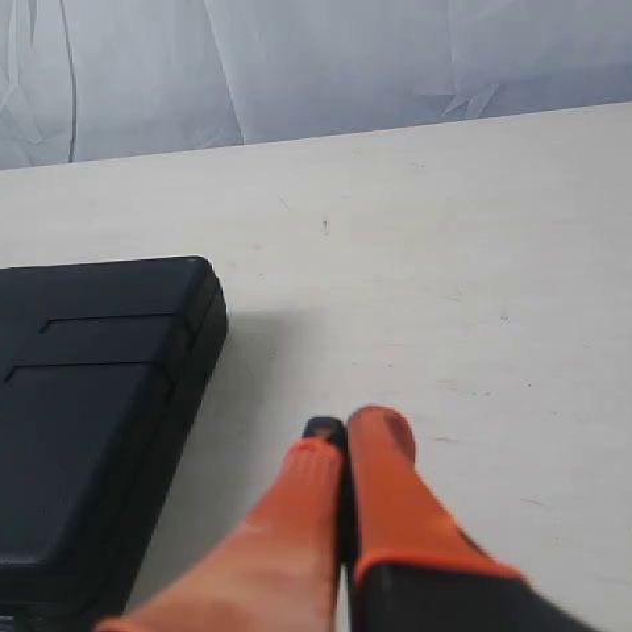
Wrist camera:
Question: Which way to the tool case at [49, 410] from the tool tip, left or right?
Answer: Left!

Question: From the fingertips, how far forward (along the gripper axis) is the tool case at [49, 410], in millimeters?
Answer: I'd say 159 mm.

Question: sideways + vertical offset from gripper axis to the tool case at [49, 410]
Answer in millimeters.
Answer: Move 134 mm to the left and 84 mm down.

